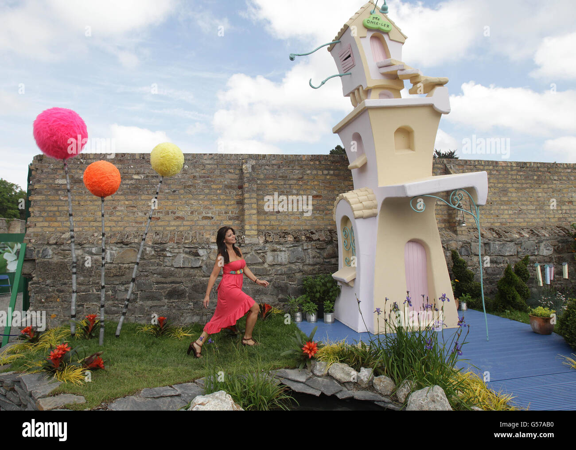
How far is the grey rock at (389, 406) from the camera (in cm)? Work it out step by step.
Edge pixels: (374, 403), (402, 407)
Actual span ≈ 28.8 cm
Span in the image = √((402 - 374)² + (407 - 403)²) = 28 px
Focal length ≈ 360 px
Distance = focal length × actual span / span in the image = 360 × 28.8 / 28 = 370.3 cm
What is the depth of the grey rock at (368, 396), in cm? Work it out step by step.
Edge pixels: (353, 396), (386, 398)
Actual span ≈ 34.8 cm
Span in the image = √((386 - 353)² + (398 - 396)²) = 33 px
Distance = focal length × actual span / span in the image = 360 × 34.8 / 33 = 379.6 cm
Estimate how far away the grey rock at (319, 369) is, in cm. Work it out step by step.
Edge pixels: (311, 369), (328, 369)
Actual span ≈ 19.1 cm
Span in the image = 328 - 311 = 17 px
Distance = focal length × actual span / span in the image = 360 × 19.1 / 17 = 404.5 cm
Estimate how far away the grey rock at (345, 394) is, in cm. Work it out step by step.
Edge pixels: (335, 396), (353, 392)
Actual span ≈ 19.1 cm
Span in the image = √((353 - 335)² + (396 - 392)²) = 18 px
Distance = focal length × actual span / span in the image = 360 × 19.1 / 18 = 382.0 cm
